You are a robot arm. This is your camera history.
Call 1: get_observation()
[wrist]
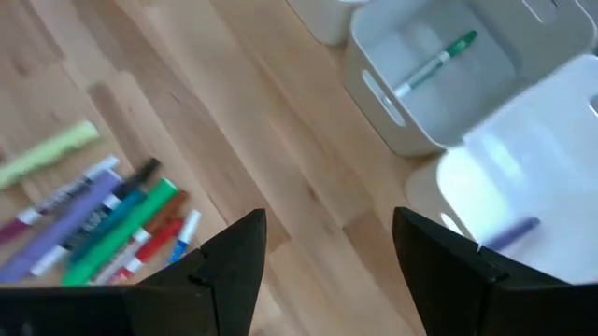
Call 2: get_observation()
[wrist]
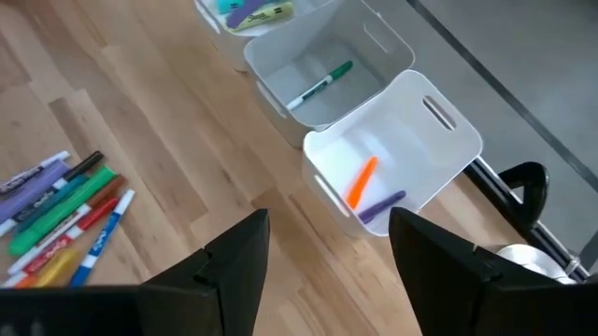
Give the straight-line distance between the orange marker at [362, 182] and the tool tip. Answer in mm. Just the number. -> 300
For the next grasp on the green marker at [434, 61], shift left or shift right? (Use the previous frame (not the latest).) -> right
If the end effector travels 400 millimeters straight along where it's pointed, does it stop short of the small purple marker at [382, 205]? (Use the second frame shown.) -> Nope
